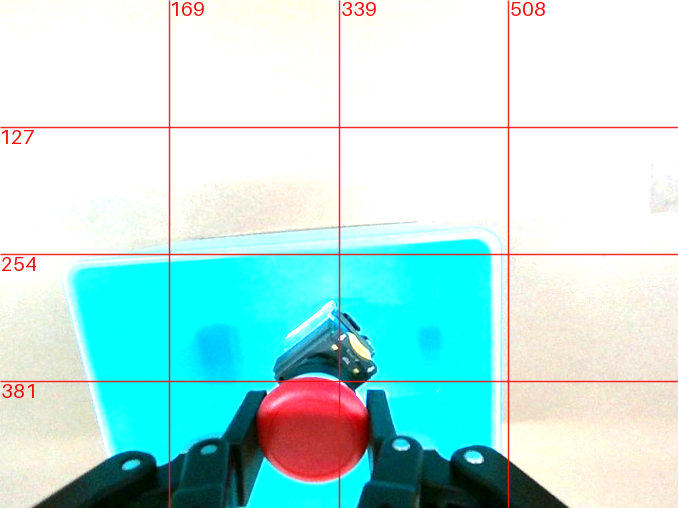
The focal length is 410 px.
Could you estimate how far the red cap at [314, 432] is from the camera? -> 13 cm
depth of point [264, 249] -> 13 cm
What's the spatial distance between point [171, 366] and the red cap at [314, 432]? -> 9 cm
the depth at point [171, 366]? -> 19 cm
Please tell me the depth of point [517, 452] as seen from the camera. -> 22 cm
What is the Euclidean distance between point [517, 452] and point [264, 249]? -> 18 cm
